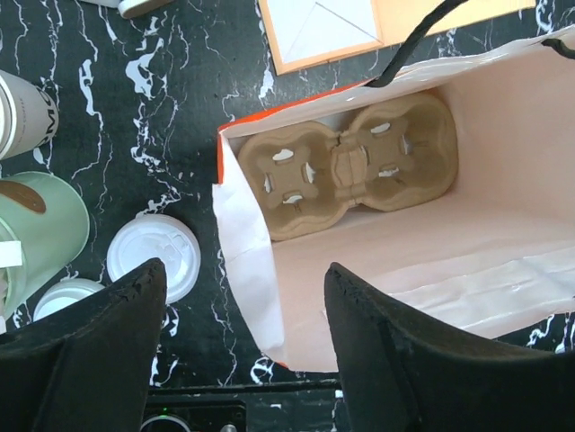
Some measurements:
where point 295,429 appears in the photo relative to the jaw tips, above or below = below
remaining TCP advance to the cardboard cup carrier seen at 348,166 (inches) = 7.7
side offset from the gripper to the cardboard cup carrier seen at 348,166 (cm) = right 9.6
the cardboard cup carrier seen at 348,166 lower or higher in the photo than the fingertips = higher
